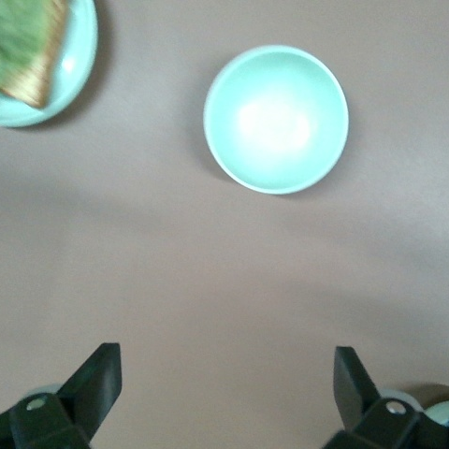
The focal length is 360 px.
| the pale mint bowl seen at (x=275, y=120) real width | 138mm |
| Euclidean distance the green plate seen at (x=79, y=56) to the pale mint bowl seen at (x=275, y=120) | 215mm |
